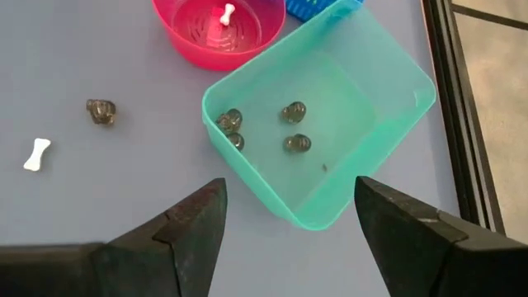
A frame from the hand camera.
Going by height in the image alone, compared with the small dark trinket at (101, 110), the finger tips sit lower.
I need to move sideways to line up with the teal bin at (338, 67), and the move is 7.4cm to the right.
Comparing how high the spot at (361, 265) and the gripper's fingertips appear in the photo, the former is lower.
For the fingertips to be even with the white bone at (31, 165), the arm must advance 8.5cm.
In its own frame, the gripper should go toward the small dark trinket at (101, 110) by 14.1cm to the left and 0.9cm up.
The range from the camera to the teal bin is 30.1cm.
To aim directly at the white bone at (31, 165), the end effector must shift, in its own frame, down.
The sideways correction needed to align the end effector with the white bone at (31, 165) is 18.4cm to the left.
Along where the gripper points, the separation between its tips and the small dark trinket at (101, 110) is 11.4cm.
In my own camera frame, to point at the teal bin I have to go up.
